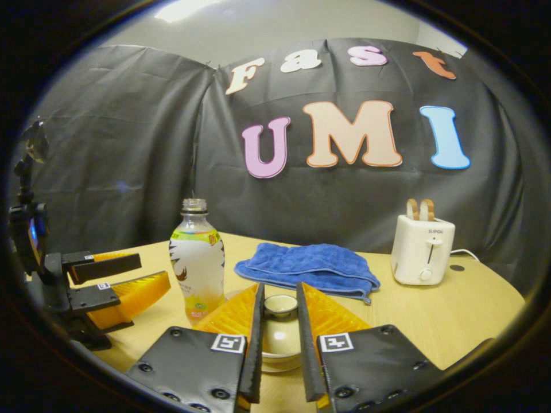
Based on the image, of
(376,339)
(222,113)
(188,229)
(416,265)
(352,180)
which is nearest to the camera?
(376,339)

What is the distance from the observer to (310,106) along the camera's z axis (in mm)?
706

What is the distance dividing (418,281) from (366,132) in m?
0.604

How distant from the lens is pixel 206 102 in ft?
3.463

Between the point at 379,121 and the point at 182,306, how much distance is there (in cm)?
87.1

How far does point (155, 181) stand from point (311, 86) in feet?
3.265

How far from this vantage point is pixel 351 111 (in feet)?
2.026

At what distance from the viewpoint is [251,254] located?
58.0 centimetres

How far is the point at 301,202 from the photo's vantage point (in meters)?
0.766

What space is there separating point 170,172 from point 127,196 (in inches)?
12.18

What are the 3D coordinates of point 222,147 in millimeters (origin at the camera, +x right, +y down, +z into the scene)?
(-307, -392, 992)

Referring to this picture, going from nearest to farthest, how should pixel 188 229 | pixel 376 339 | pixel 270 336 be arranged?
pixel 376 339 < pixel 270 336 < pixel 188 229

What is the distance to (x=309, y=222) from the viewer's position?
29.68 inches

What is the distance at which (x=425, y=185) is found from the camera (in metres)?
0.485

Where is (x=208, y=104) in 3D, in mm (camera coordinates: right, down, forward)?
(-476, -817, 1047)

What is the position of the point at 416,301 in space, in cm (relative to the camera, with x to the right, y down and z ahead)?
(28.0, 21.4, 23.9)

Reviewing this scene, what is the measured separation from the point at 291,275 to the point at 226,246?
13.93 inches

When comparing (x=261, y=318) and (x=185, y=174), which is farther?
(x=185, y=174)

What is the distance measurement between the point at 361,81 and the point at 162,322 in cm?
108.5

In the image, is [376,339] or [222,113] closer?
[376,339]

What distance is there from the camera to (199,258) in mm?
160

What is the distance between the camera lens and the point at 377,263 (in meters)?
0.469
